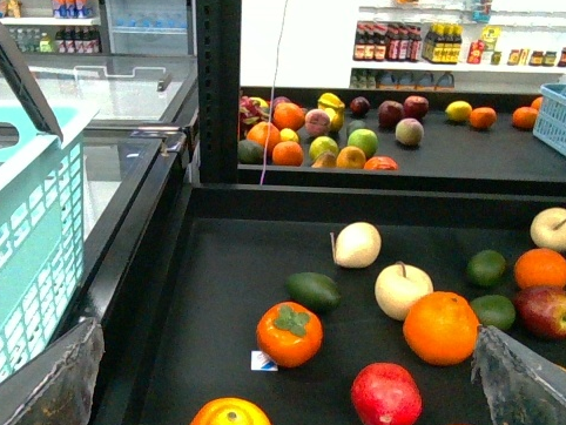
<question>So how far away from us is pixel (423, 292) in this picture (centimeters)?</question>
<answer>69.6 cm.</answer>
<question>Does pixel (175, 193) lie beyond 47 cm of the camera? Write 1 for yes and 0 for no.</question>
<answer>1</answer>
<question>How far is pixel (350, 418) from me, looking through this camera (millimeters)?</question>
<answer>563 mm.</answer>
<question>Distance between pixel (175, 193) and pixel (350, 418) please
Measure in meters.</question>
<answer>0.505 m.</answer>
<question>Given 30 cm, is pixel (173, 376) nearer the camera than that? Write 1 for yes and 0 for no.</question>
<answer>0</answer>
